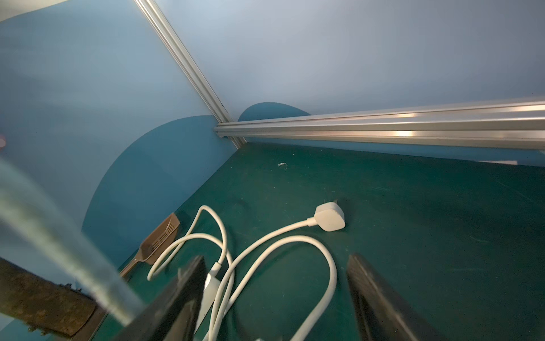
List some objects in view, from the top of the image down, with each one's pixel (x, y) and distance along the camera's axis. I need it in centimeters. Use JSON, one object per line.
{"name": "white power extension cord", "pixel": [329, 216], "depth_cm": 25.4}
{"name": "brown slotted spatula", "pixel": [150, 249], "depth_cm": 45.5}

